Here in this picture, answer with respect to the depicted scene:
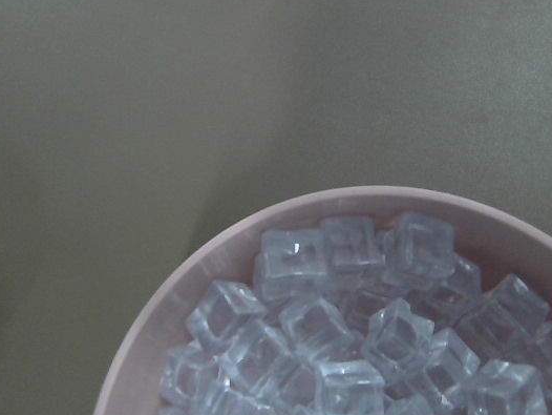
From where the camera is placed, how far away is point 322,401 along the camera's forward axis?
196 millimetres

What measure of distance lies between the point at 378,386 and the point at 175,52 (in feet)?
0.77

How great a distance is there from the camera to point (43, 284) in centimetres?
30.0

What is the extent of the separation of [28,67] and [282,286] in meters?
0.25

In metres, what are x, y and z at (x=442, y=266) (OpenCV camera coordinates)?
(0.065, 0.023, 0.187)

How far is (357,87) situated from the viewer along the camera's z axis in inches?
11.36

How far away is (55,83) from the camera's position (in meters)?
0.33

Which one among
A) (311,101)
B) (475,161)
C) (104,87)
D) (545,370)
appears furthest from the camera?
(104,87)

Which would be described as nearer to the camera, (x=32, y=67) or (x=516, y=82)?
(x=516, y=82)

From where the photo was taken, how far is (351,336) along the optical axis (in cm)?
20.7

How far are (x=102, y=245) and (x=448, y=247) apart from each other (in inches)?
8.10

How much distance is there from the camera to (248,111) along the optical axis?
29.8 cm

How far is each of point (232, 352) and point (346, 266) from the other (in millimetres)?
59

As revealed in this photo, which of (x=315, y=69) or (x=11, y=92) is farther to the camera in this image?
(x=11, y=92)

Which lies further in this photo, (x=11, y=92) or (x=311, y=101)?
(x=11, y=92)

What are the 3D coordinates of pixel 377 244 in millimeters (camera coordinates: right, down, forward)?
(40, 15, 191)

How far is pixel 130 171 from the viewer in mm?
304

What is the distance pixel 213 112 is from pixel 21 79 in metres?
0.14

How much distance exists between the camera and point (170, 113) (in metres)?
0.31

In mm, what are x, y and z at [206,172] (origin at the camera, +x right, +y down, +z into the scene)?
(-42, -21, 295)

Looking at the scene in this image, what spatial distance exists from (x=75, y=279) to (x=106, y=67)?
0.14 meters

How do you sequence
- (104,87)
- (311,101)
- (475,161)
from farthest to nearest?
(104,87) → (311,101) → (475,161)

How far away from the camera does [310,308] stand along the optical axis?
0.668 feet
